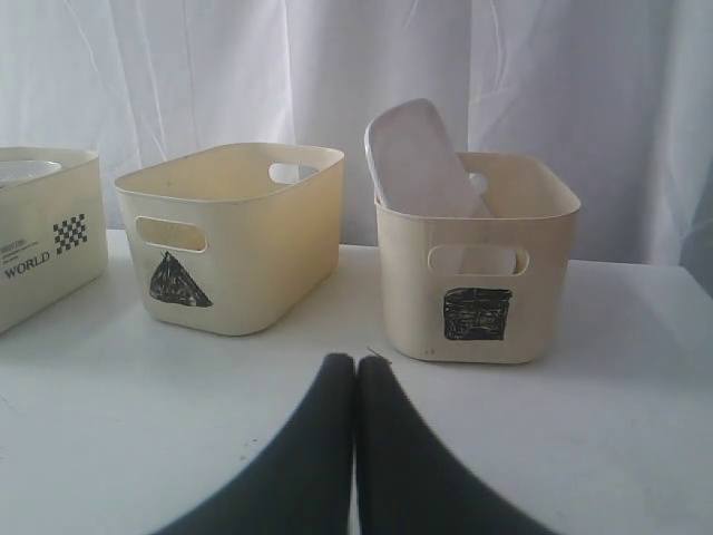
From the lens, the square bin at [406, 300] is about 45.9 centimeters away.
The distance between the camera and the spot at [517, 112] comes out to 70.4 centimeters.
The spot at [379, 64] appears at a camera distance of 71.5 centimeters.
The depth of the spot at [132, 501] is 35.5 centimeters.
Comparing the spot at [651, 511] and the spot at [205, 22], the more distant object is the spot at [205, 22].
